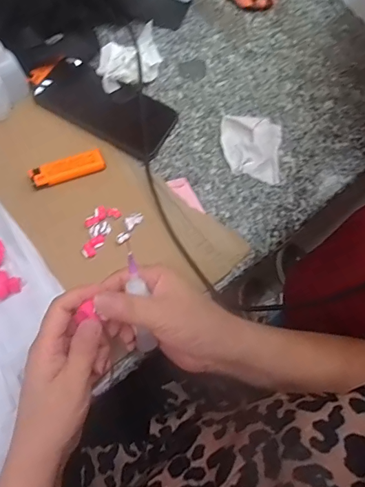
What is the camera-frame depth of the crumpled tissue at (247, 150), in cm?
47.6
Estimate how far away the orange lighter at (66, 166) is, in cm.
44.6
